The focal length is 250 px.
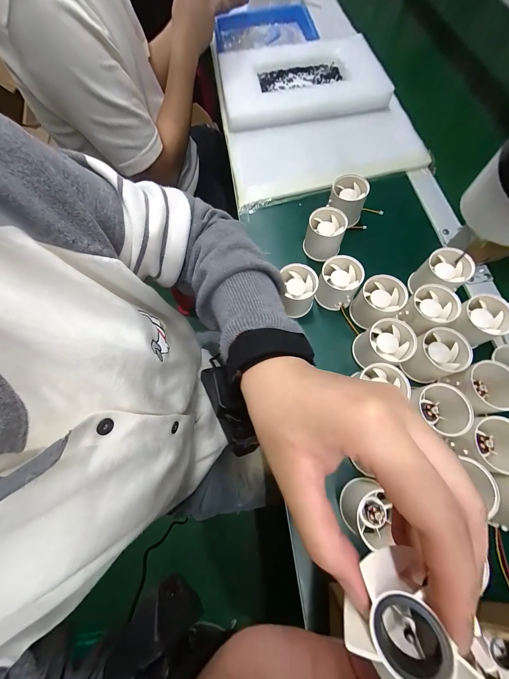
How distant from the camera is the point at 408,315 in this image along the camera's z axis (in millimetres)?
304

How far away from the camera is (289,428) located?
11.3cm

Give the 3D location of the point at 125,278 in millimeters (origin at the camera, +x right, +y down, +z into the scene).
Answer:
(-105, -49, 203)

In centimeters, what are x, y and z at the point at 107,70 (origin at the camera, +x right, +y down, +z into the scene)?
(-22.8, -41.8, 38.8)

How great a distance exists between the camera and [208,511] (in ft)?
1.47

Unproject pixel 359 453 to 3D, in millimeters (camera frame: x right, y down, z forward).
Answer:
(39, 42, 92)

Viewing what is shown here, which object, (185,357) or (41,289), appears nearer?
(41,289)

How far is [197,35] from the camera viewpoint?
51.4 cm

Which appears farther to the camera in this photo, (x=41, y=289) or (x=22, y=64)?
(x=22, y=64)

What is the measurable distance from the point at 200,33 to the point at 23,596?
85.6 cm

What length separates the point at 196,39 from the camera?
520 millimetres

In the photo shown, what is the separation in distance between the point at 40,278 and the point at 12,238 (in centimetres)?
2.4

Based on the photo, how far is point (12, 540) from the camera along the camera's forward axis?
145mm

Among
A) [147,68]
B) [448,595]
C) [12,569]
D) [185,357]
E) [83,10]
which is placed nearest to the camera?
[448,595]

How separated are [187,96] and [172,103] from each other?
41 mm

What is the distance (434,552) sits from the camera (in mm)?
80

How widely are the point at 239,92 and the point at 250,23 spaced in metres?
0.25

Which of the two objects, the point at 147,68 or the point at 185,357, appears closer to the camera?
the point at 185,357

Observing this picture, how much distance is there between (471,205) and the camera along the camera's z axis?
151 mm

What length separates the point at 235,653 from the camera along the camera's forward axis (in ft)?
0.45

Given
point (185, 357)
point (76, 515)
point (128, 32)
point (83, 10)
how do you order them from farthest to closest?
point (128, 32), point (83, 10), point (185, 357), point (76, 515)

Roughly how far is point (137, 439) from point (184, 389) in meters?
0.08

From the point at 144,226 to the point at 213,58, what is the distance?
0.63 metres
